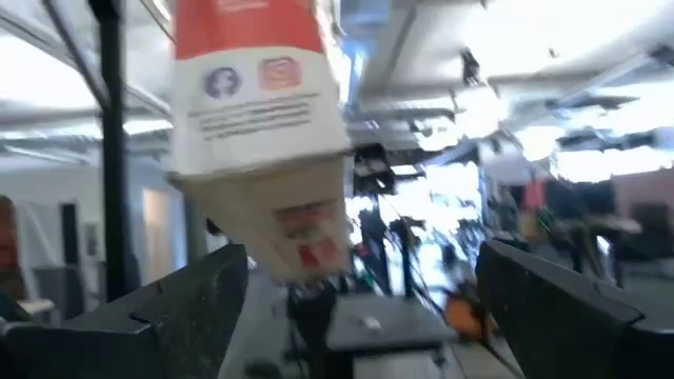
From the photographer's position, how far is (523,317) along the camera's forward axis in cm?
8.3

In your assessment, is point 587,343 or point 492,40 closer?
point 587,343

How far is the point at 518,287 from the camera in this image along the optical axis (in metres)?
0.085

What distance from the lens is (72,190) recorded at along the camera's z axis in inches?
162.31

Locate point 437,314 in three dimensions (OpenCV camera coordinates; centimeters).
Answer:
(40.3, 47.7, 133.8)

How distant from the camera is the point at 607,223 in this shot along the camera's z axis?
3.708 m

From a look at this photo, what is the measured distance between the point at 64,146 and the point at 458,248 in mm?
4988

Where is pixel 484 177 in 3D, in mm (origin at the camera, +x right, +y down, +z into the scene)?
(1870, -182, 4259)

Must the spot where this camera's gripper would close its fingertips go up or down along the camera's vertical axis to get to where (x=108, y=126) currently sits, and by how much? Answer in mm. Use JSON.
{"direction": "up", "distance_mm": 134}

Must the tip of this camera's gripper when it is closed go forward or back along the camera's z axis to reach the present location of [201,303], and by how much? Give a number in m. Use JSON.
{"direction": "back", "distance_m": 0.033}

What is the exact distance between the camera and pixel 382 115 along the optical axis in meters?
4.085

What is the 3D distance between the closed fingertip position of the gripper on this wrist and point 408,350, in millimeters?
1126

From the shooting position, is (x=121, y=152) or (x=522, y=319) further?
(x=121, y=152)

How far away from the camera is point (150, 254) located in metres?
4.320

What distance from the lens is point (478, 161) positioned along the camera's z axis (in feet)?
14.056

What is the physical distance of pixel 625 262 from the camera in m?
3.623

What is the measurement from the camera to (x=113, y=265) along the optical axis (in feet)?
1.971

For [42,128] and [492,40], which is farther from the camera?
[42,128]

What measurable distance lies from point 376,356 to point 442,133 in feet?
11.395

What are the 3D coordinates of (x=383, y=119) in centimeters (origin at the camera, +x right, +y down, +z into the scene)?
(58.9, -86.2, 408.9)

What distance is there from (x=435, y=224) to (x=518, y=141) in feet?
4.638

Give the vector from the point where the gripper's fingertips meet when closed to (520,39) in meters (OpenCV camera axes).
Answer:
(1.646, -1.374, 2.921)

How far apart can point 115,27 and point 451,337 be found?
3.975 ft

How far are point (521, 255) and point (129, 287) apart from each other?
26.96 inches

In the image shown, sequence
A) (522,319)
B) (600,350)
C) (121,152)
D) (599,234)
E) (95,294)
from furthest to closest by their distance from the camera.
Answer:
(599,234) > (95,294) > (121,152) > (522,319) > (600,350)

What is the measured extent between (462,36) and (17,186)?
198.09 inches

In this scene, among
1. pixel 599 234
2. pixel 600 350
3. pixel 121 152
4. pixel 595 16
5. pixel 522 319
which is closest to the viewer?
pixel 600 350
